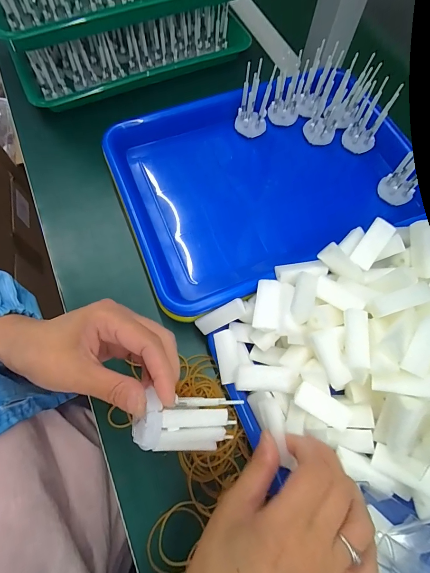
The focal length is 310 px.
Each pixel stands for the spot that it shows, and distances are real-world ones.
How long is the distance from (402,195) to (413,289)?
0.155 m

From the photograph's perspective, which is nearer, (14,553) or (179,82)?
(14,553)

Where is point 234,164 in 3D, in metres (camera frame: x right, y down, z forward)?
(0.027, -0.166, 0.420)

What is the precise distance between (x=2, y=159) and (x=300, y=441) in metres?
0.716

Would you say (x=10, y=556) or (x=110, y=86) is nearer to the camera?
(x=10, y=556)

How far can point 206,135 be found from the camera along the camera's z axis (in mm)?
392

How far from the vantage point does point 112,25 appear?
36.9 centimetres

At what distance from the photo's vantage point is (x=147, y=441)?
19.7 cm

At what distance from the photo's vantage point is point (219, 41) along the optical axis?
18.09 inches

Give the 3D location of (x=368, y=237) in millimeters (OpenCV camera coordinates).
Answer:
(139, -44, 279)

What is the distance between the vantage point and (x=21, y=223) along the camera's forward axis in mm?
637

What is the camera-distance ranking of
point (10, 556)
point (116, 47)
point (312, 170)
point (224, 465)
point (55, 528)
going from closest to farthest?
point (10, 556)
point (55, 528)
point (224, 465)
point (312, 170)
point (116, 47)

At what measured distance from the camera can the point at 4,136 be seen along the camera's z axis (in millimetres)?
713

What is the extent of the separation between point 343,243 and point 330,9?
295 millimetres

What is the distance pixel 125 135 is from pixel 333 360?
0.329m

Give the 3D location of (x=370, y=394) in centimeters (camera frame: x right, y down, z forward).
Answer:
(13.4, 9.3, 26.6)

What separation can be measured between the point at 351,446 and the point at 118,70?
1.741ft

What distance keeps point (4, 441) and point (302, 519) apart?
0.635ft

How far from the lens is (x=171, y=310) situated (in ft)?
0.926

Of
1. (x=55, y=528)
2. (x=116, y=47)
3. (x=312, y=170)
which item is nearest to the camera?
(x=55, y=528)

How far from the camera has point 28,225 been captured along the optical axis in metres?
0.669

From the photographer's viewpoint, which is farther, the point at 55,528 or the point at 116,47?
the point at 116,47

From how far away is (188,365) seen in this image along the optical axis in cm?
30.5
